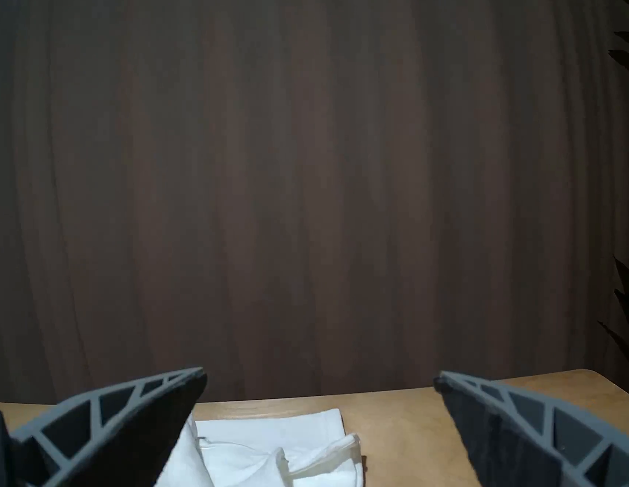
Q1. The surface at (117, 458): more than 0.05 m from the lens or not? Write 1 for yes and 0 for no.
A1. 1

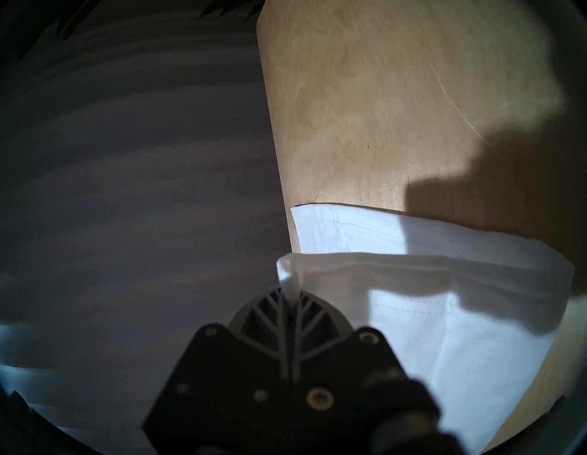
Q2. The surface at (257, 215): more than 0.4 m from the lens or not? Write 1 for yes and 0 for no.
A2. 1

